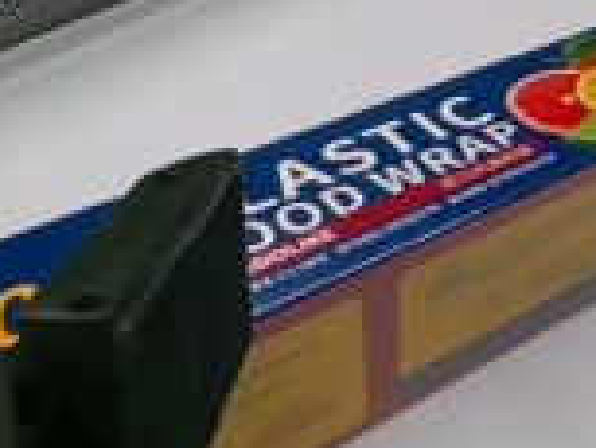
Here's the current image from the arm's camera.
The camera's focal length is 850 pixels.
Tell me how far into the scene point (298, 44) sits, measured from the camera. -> Depth: 36.4cm.
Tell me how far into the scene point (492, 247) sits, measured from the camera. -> Depth: 19.6cm.
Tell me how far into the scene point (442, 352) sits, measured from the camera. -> Depth: 21.0cm.
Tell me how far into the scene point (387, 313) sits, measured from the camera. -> Depth: 18.9cm.
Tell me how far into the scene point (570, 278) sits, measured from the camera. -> Depth: 22.2cm.
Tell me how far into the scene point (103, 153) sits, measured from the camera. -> Depth: 30.9cm.
